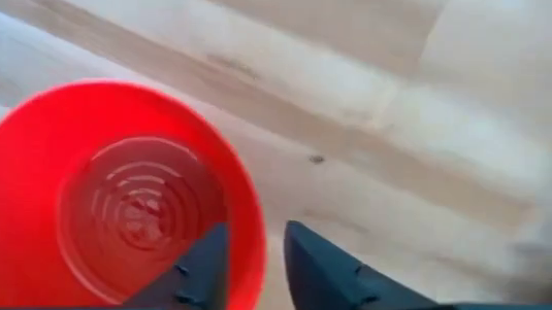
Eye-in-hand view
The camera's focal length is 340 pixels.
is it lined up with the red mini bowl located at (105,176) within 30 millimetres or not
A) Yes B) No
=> B)
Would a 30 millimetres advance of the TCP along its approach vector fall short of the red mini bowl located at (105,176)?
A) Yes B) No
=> A)
